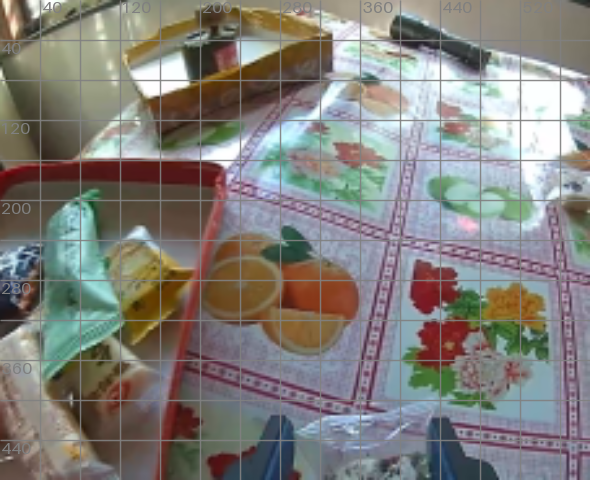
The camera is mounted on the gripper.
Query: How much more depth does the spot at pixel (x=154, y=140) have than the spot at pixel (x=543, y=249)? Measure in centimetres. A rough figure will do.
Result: 9
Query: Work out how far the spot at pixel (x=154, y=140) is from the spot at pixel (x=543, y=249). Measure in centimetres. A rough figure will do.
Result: 33
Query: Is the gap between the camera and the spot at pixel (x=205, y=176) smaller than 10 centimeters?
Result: No.
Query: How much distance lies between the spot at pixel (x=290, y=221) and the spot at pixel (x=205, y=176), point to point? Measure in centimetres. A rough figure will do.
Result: 6
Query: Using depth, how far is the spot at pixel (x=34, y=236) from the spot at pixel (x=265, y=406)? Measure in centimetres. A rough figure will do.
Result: 20
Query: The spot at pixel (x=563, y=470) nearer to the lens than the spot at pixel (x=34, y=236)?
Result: Yes.
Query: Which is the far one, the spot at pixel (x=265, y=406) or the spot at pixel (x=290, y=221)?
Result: spot at pixel (x=290, y=221)
